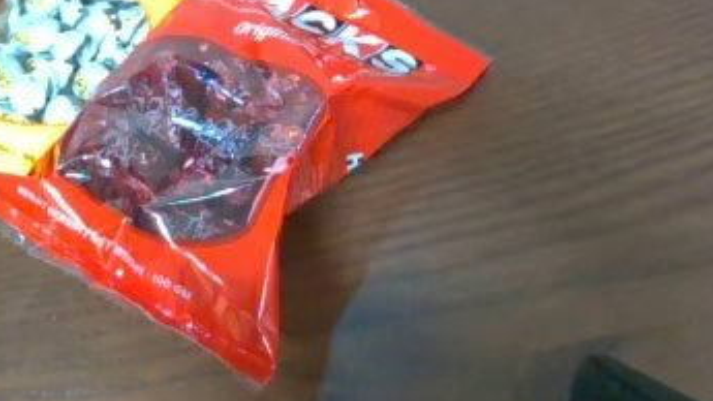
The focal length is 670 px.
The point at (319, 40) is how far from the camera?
I'd estimate 0.235 meters.

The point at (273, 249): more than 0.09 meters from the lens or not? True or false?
true

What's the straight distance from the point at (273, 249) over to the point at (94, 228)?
roughly 0.053 meters

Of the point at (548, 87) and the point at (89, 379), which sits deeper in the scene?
The point at (548, 87), by depth.

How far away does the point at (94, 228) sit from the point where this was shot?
I'd estimate 0.185 meters.

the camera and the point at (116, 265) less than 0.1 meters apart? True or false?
false

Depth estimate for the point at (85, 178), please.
0.190 meters from the camera.

